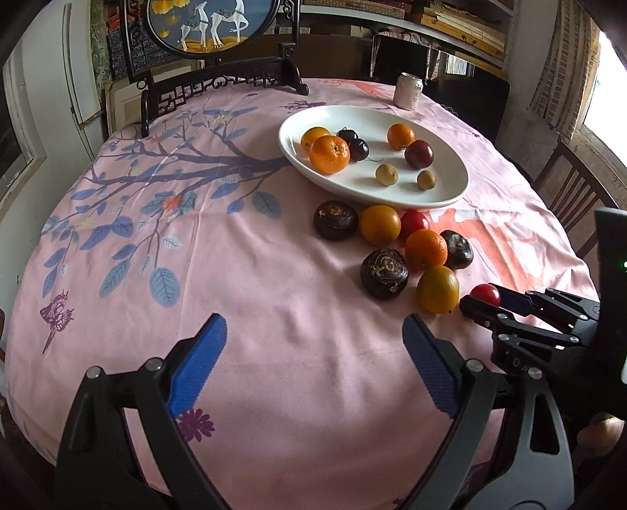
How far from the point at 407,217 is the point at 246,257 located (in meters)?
0.147

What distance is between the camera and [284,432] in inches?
4.52

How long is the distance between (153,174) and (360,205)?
0.915 ft

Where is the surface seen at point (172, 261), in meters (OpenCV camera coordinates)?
(-0.125, 0.011, 0.188)

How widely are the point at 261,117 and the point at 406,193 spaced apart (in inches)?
10.96

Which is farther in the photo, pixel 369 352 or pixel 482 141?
pixel 482 141

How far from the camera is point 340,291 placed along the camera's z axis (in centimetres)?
18.3

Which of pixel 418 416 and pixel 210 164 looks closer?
pixel 418 416

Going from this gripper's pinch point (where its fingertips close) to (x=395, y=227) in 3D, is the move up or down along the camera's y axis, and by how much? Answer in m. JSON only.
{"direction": "up", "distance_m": 0.053}

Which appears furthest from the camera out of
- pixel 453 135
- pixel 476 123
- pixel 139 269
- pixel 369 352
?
pixel 476 123

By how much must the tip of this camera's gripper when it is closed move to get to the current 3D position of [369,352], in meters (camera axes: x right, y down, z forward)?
(0.039, 0.038, 0.024)

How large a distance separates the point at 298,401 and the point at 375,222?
0.489ft

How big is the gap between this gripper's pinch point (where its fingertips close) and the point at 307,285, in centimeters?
5.6

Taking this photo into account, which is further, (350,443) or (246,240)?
(246,240)

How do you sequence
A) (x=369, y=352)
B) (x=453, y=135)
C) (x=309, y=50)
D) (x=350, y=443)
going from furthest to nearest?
(x=309, y=50)
(x=453, y=135)
(x=369, y=352)
(x=350, y=443)

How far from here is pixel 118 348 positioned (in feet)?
0.430

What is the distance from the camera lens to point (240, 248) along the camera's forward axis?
7.97 inches

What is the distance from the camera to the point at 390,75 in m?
2.283

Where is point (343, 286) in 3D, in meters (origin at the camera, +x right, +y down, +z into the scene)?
(0.023, 0.030, 0.186)

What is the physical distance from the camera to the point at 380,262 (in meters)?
0.178

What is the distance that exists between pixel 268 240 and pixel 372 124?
282 mm

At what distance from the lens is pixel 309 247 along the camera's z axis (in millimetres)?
208

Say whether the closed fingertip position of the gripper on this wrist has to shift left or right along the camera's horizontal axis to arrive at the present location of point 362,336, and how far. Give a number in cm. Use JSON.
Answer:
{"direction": "right", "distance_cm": 3.5}

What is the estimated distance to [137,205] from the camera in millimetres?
231

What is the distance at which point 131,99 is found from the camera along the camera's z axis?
33.20 inches

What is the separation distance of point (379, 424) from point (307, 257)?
141mm

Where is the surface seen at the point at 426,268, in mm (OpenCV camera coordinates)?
(93, 16, 182)
